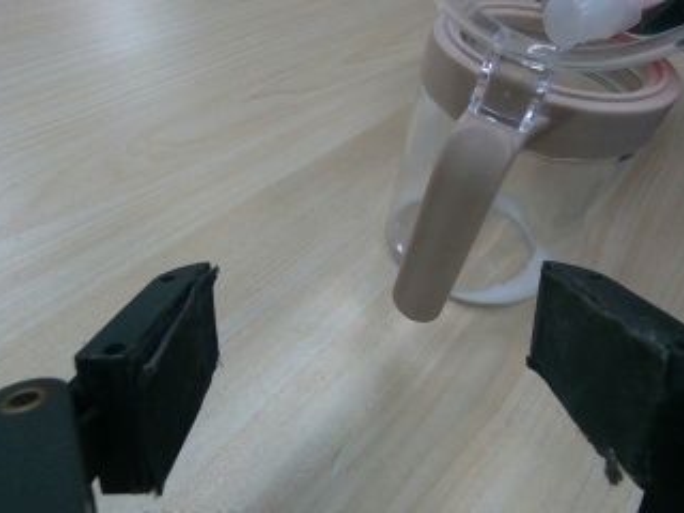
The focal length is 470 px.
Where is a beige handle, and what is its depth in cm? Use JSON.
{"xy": [482, 146], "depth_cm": 11.9}
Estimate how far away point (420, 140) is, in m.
0.17
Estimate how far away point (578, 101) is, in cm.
12.5
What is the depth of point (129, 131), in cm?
24.8
